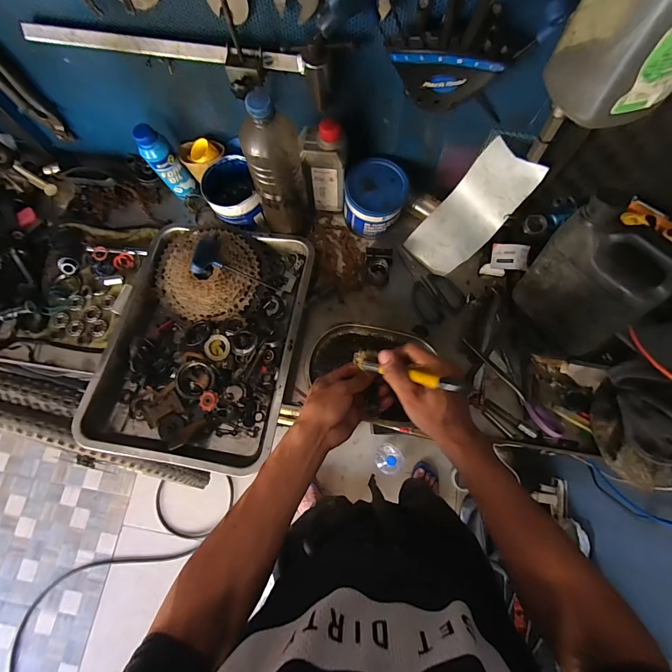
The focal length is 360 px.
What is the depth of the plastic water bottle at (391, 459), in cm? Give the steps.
Edge pixels: (389, 443), (389, 474)
Physical span: about 10.6 cm
Span in the image = 474 - 443 = 31 px
Depth = focal length * physical span / span in the image = 360 * 10.6 / 31 = 123.1 cm
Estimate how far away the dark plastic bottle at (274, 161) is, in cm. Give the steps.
Edge pixels: (252, 89), (301, 235)
Physical span: about 22.7 cm
Span in the image = sqrt((301 - 252)^2 + (235 - 89)^2) = 154 px
Depth = focal length * physical span / span in the image = 360 * 22.7 / 154 = 53.1 cm
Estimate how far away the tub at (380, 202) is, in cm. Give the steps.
Edge pixels: (375, 157), (375, 237)
Physical span: about 14.0 cm
Span in the image = 237 - 157 = 80 px
Depth = focal length * physical span / span in the image = 360 * 14.0 / 80 = 63.0 cm
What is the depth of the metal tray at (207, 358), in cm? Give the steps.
Edge pixels: (225, 227), (172, 465)
Physical span: about 39.6 cm
Span in the image = sqrt((225 - 172)^2 + (465 - 227)^2) = 244 px
Depth = focal length * physical span / span in the image = 360 * 39.6 / 244 = 58.4 cm
